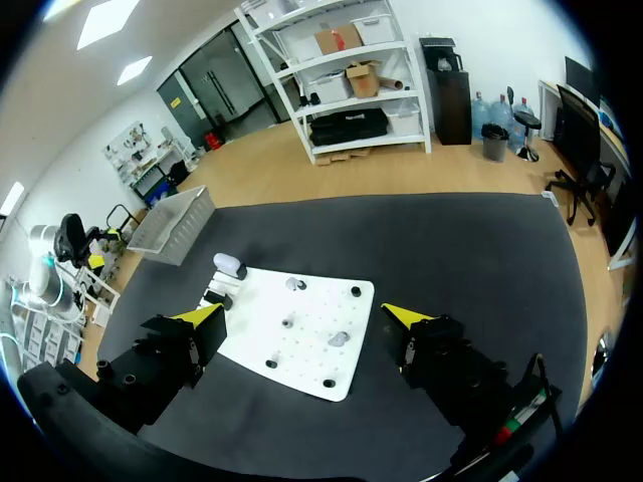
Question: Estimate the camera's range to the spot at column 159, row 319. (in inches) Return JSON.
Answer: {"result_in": 2.6}

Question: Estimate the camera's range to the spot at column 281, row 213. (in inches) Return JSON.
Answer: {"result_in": 17.8}

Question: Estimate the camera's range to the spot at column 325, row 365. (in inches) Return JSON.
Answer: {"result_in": 8.6}

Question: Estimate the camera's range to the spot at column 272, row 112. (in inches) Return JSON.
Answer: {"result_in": 135.7}

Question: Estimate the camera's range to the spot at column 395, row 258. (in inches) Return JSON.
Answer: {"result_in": 11.2}

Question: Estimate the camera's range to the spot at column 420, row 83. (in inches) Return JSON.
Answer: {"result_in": 45.4}

